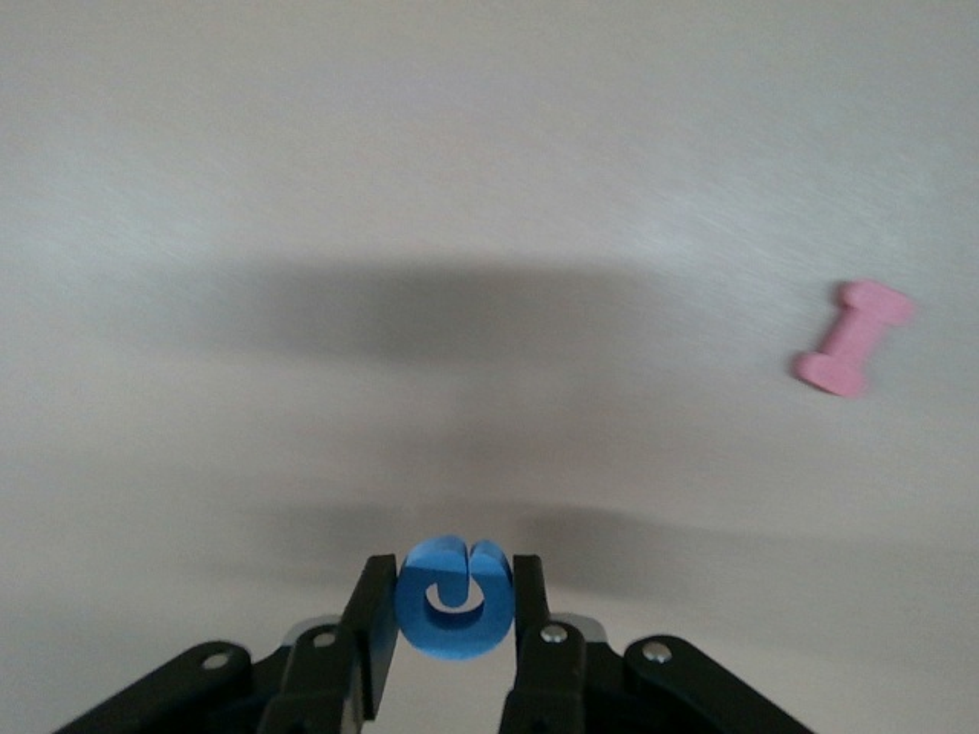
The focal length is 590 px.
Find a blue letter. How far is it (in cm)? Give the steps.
Location: (450, 598)
Opposite edges: (454, 537), (454, 659)
Size in pixels = 659 - 537 = 122 px
Real size ~ 2.9 cm
Distance = focal length * real size / size in pixels = 590 * 2.9 / 122 = 14.0 cm
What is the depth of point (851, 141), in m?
0.163
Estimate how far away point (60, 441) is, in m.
0.217
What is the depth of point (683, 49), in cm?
16.6
